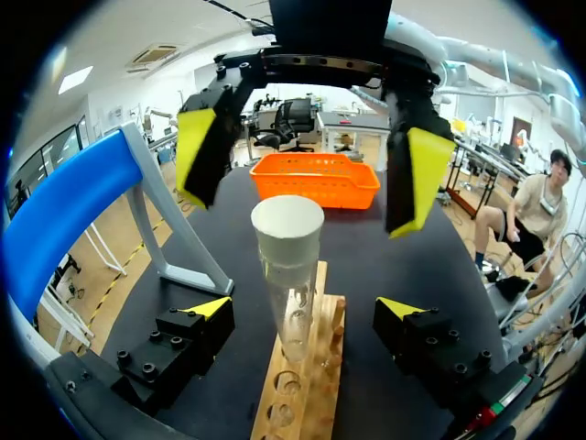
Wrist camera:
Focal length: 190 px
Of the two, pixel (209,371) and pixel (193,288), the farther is pixel (193,288).
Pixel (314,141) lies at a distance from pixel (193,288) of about 383.8 centimeters.
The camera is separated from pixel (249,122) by 209.6 centimeters.
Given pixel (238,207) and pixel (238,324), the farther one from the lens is pixel (238,207).
